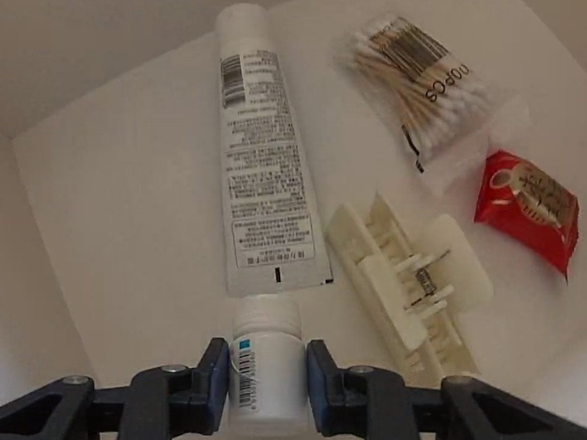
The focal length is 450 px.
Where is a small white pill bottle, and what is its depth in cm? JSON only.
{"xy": [265, 365], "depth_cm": 13.9}
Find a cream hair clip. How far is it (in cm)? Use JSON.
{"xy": [406, 279], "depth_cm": 15.3}
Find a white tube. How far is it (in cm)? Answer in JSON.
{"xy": [261, 153], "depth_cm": 19.7}
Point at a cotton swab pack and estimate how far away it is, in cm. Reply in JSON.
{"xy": [424, 86], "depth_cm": 19.3}
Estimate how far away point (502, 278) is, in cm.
19.4
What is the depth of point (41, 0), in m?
0.152
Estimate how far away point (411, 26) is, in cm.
19.8
